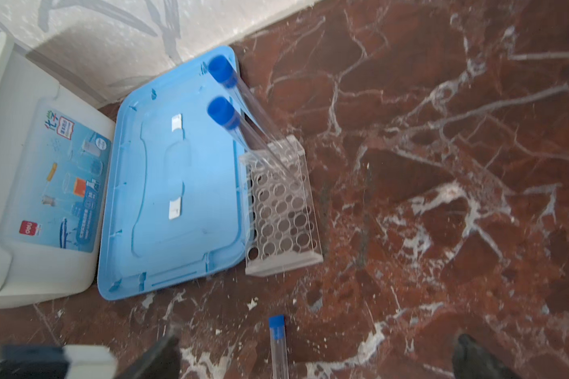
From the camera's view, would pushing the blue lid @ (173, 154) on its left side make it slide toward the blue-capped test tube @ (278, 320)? Yes
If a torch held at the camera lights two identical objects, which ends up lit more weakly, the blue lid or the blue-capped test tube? The blue lid
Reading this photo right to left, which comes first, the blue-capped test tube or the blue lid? The blue-capped test tube
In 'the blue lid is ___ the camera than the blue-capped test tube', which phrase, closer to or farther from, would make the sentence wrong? Closer to
